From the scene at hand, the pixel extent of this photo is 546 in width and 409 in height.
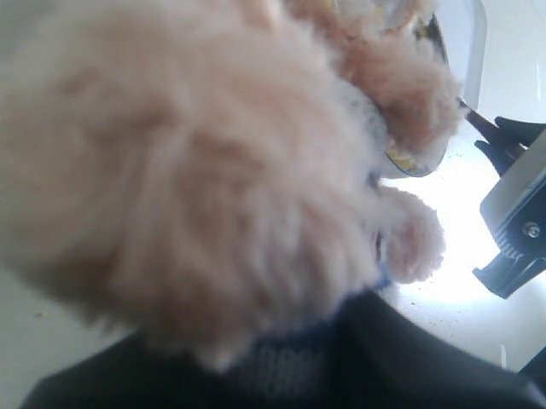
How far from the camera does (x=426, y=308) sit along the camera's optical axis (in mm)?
413

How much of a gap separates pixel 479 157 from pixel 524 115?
0.921 ft

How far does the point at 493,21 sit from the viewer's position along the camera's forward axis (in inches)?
26.79

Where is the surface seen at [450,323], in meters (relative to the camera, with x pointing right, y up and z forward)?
(0.190, -0.146, 0.448)

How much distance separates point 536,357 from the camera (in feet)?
2.160

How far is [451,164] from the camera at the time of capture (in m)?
0.495

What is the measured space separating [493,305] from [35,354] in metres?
0.545

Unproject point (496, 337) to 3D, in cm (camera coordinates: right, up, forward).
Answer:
(28.7, -19.5, 54.3)

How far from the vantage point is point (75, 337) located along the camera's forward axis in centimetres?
17.3

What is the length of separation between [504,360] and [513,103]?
41.4 centimetres

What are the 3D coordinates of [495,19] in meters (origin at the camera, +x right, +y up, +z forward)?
(0.364, 0.271, 0.690)

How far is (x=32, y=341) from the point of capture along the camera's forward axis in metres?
0.162

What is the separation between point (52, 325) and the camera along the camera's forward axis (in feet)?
0.549

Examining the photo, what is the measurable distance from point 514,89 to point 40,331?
798 mm

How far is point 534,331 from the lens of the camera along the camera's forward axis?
0.672 metres

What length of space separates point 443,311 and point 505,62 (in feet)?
1.572

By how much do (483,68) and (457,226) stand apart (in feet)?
0.885

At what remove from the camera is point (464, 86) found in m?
0.555
